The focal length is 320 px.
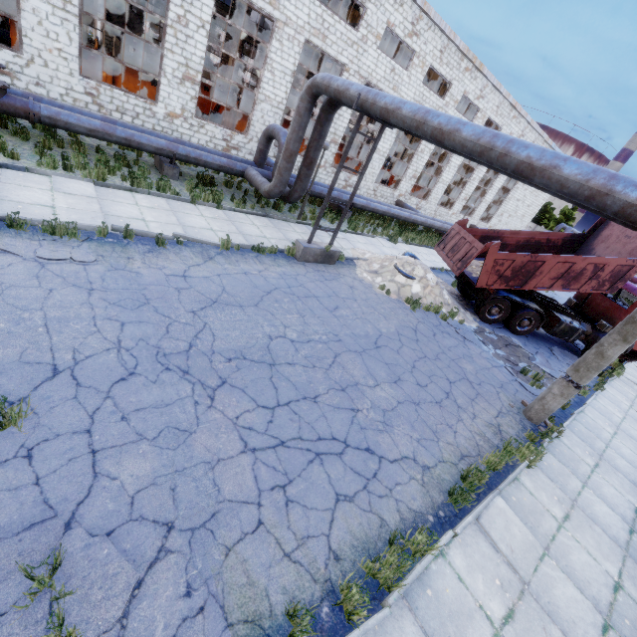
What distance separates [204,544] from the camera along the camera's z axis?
3600 millimetres

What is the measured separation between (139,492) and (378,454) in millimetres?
3708

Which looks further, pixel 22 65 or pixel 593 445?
pixel 22 65

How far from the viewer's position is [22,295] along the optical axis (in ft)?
17.6

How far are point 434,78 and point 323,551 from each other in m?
36.3

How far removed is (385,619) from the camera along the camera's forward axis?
3.71m

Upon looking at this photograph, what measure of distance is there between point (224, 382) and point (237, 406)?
538mm

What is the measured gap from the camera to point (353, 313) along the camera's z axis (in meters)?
9.63

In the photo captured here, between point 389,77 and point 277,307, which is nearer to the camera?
point 277,307

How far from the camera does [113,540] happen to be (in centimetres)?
332

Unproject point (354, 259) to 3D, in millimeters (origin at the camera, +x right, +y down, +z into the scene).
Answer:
(1535, -2503, 13461)

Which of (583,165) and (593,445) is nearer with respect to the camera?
(583,165)

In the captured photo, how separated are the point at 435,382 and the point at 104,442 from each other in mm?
7162

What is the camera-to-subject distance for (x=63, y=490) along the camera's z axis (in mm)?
3492

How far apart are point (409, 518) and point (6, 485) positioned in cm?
509

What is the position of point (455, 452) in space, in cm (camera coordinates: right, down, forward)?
(278, 272, 646)

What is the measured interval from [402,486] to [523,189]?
42474 mm

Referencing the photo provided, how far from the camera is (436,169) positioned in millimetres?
41781

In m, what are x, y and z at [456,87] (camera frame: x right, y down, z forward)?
(9.79, -16.43, 22.61)

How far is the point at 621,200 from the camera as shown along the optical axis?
4941 mm

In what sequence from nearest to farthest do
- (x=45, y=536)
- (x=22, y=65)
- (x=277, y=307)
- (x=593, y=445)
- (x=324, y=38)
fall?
(x=45, y=536) < (x=277, y=307) < (x=593, y=445) < (x=22, y=65) < (x=324, y=38)

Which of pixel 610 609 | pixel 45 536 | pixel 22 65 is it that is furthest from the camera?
pixel 22 65

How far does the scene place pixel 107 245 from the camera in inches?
293
